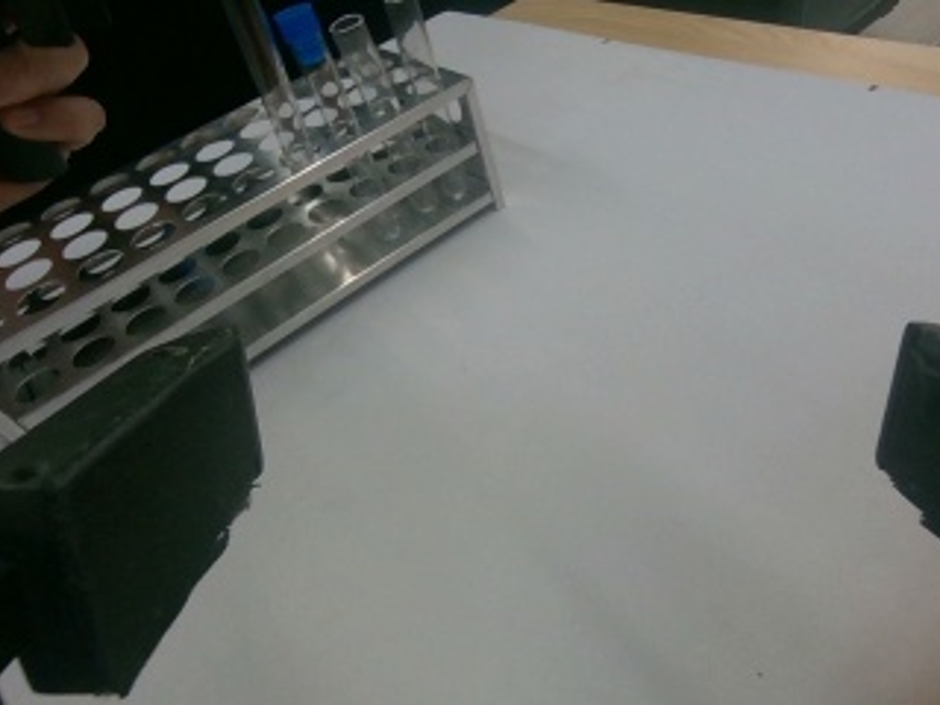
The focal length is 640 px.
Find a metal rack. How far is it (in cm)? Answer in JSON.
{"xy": [239, 271], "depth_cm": 28.2}
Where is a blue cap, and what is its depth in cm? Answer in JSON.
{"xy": [309, 33], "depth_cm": 25.9}
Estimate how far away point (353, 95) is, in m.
0.31
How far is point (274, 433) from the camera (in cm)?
26.9
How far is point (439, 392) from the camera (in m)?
0.27
